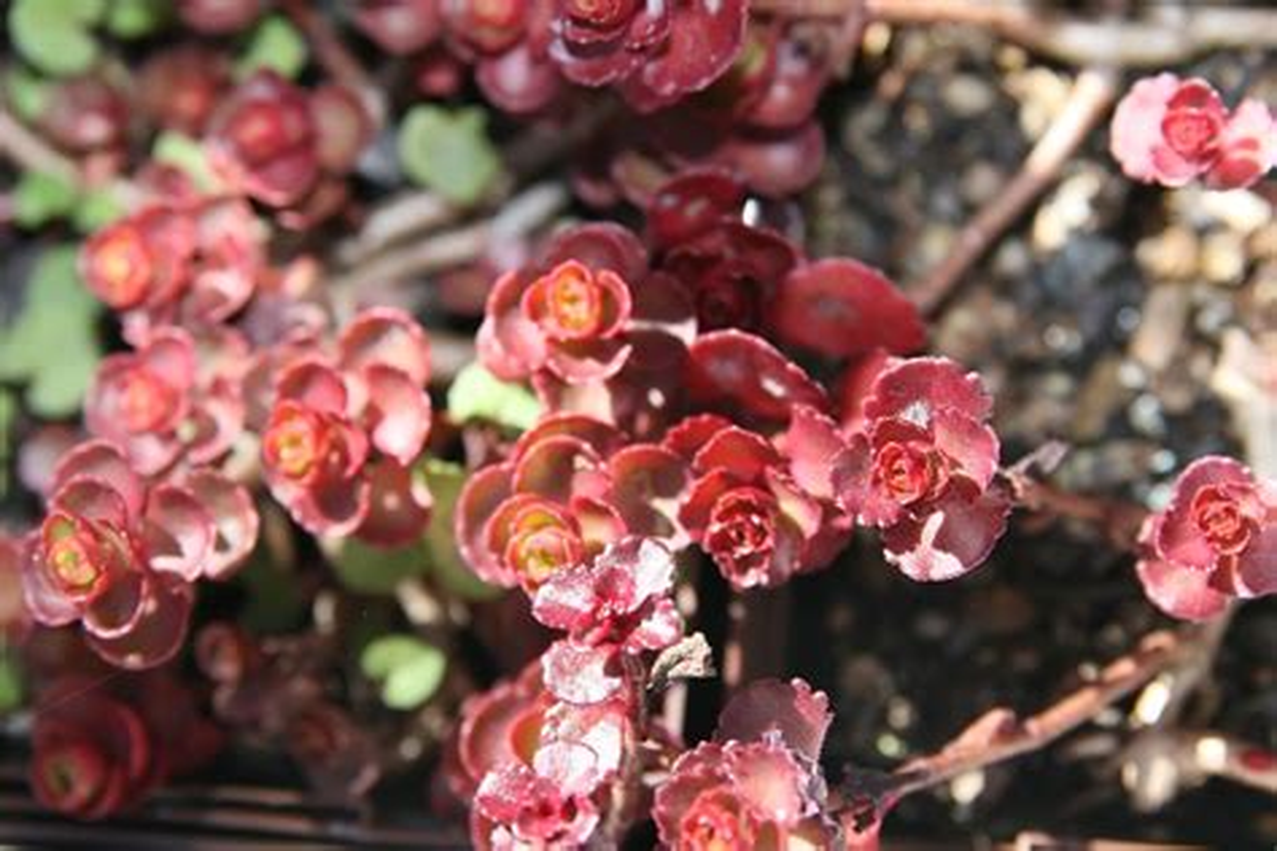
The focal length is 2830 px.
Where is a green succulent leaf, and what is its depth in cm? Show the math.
Position in the image: (445, 537)
Opposite edges: (432, 459), (464, 599)
Span in the image = sqrt((464 - 432)^2 + (599 - 459)^2) = 144 px
Actual span: about 1.7 cm
Distance = focal length * actual span / span in the image = 2830 * 1.7 / 144 = 33.4 cm
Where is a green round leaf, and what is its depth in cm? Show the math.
Position in the image: (448, 152)
Opposite edges: (405, 117), (488, 187)
Span in the image = sqrt((488 - 405)^2 + (187 - 117)^2) = 109 px
Actual span: about 1.3 cm
Distance = focal length * actual span / span in the image = 2830 * 1.3 / 109 = 33.8 cm
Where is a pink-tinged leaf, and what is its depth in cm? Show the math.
Position in the image: (844, 311)
Opposite edges: (777, 297), (925, 329)
Span in the image = sqrt((925 - 777)^2 + (329 - 297)^2) = 151 px
Actual span: about 1.7 cm
Distance = focal length * actual span / span in the image = 2830 * 1.7 / 151 = 31.9 cm
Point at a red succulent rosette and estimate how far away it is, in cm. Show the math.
Position in the image: (354, 432)
Opposite edges: (338, 534), (375, 308)
Span in the image = sqrt((375 - 338)^2 + (534 - 308)^2) = 229 px
Actual span: about 2.5 cm
Distance = focal length * actual span / span in the image = 2830 * 2.5 / 229 = 30.9 cm
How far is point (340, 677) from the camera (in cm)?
34.2
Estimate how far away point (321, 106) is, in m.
0.341
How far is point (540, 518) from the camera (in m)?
0.290
